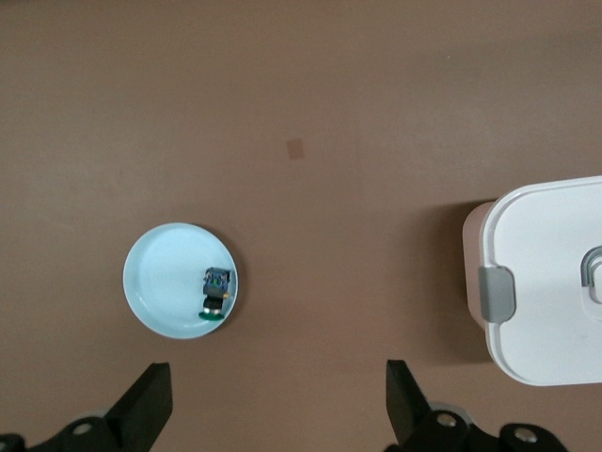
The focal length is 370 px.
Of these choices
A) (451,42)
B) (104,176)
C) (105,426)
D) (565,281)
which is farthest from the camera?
(104,176)

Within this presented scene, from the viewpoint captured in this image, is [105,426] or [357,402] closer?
[105,426]

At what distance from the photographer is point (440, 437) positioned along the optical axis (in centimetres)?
9.6

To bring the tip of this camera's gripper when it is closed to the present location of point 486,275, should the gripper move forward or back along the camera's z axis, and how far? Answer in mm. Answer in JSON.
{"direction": "forward", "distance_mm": 250}

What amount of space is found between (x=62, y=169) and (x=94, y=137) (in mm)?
75

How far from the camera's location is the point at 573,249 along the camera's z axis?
1.322ft

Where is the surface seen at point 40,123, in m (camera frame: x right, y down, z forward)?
(-0.427, -0.172, 0.586)

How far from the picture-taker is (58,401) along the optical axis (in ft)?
2.04

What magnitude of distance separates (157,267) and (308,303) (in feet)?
0.82

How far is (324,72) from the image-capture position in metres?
0.56

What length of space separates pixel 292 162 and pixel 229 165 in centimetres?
9.8

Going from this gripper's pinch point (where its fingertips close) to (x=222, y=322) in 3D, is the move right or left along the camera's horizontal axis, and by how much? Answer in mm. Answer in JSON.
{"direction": "left", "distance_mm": 118}

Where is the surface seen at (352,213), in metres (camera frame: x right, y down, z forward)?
(0.075, -0.026, 0.569)

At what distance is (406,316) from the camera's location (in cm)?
57.6

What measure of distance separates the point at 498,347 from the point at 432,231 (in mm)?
198

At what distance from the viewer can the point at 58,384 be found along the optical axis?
0.62 m

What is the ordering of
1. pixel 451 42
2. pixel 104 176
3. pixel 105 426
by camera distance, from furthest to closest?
pixel 104 176
pixel 451 42
pixel 105 426

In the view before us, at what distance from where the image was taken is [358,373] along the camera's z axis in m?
0.59

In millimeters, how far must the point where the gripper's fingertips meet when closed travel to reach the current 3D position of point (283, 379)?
469

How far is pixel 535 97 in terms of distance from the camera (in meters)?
0.54

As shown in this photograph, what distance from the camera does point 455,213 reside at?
0.56m

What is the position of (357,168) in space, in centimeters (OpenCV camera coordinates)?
(8.3, -9.6, 56.3)

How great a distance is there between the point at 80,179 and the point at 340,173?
1.381 feet

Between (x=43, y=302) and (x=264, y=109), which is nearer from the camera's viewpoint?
(x=264, y=109)

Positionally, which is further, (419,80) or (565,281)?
(419,80)

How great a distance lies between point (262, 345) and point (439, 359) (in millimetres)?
284

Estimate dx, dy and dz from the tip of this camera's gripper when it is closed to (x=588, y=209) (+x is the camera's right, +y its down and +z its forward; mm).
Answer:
(323, -85, 233)
